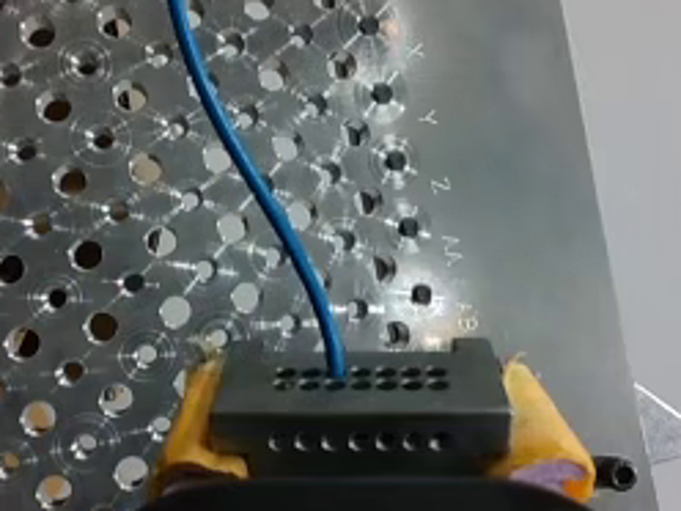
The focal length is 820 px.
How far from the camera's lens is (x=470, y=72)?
25.0 centimetres

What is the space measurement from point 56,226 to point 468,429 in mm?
153

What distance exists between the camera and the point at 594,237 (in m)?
0.256

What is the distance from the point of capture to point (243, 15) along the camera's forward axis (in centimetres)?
23.6

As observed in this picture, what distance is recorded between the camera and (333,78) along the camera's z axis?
24.1 cm

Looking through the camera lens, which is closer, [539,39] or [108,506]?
[108,506]

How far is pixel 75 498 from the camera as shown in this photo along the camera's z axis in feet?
0.724

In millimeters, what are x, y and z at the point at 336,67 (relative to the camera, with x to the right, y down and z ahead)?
(-1, -55, 244)

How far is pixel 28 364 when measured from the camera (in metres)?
0.220

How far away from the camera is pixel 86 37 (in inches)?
8.92

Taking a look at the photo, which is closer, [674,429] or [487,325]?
[487,325]

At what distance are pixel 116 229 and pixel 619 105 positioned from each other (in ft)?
0.549

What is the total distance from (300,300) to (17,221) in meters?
0.079

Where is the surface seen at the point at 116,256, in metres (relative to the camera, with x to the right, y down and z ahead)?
(-0.061, 0.000, 0.225)

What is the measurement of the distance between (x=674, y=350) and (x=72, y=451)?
0.194 meters

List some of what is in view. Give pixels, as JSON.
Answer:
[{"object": "black connector", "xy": [361, 402]}, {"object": "blue cable", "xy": [240, 160]}]

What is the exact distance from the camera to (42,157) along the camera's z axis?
223 mm

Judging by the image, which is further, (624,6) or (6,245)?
(624,6)
